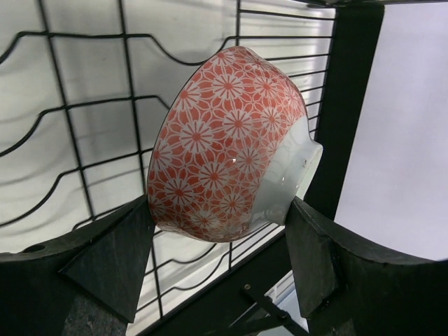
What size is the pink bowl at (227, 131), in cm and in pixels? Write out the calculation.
Actual size: about 9.0 cm
Opposite edges: (180, 233), (286, 75)
Size in pixels = sqrt((286 - 180)^2 + (233 - 75)^2) = 190 px
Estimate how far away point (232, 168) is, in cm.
10.8
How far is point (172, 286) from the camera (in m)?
0.26
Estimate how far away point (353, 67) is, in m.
0.30
